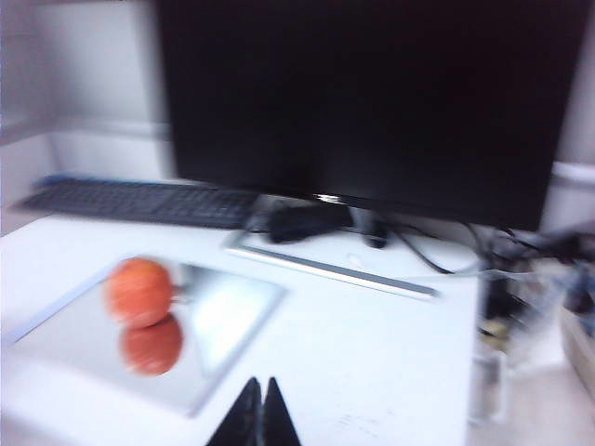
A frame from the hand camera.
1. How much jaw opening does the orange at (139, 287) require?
7.1 cm
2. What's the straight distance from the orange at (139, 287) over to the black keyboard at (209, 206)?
28.5 cm
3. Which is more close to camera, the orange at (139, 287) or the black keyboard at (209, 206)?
the orange
